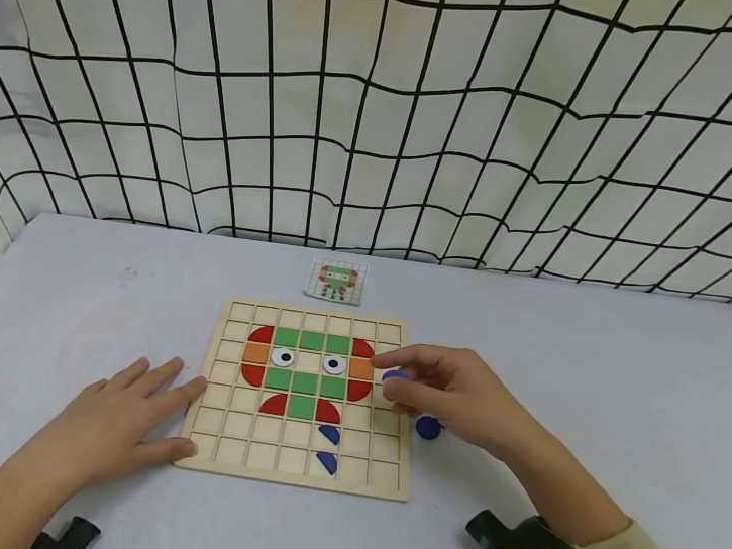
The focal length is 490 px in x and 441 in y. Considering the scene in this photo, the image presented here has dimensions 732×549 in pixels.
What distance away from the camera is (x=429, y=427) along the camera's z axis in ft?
1.665

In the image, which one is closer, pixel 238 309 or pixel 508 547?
pixel 508 547

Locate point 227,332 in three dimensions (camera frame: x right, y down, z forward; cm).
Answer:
(-15.6, 7.3, 54.4)

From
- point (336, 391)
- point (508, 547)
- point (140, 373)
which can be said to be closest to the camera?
point (508, 547)

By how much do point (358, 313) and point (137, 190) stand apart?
1.103 feet

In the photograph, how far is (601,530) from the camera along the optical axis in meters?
0.368

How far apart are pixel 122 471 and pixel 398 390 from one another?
240mm

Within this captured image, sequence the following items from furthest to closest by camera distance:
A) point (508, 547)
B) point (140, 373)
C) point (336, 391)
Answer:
point (336, 391) > point (140, 373) > point (508, 547)

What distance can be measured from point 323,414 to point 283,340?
0.103 metres

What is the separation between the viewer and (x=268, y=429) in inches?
18.88

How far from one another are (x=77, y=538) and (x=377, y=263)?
0.467 metres

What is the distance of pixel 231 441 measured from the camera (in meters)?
0.463

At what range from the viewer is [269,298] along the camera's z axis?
23.24 inches

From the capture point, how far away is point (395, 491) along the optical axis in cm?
46.7

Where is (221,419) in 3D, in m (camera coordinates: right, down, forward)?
(-0.143, 0.159, 0.473)

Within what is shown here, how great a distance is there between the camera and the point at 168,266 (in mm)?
603

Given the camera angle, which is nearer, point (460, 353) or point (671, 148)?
point (460, 353)

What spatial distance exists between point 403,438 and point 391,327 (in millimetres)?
146

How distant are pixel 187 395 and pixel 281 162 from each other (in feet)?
1.043

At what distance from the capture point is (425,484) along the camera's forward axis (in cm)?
47.6

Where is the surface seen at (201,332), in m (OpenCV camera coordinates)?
(-0.185, 0.073, 0.537)

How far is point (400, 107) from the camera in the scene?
0.503m

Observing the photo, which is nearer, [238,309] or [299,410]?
[299,410]
